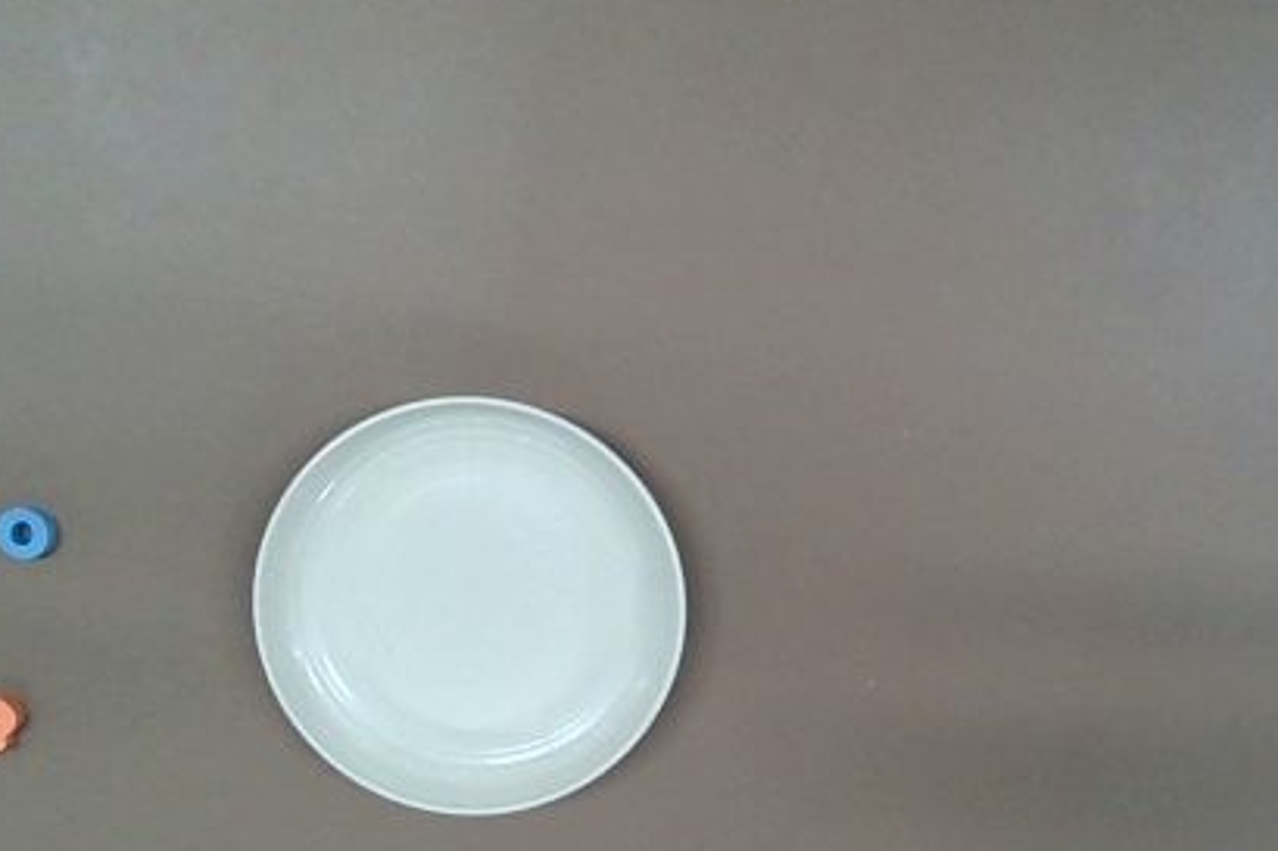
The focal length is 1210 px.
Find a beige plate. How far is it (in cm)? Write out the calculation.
Position in the image: (469, 603)
Endpoints: (254, 606), (687, 606)
Span in pixels = 687 − 254 = 433 px
Real span ≈ 20.0 cm
Depth = focal length × real span / span in pixels = 1210 × 20.0 / 433 = 55.9 cm
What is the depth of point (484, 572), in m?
0.572
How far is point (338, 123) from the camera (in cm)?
54.5
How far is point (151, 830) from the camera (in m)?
0.595
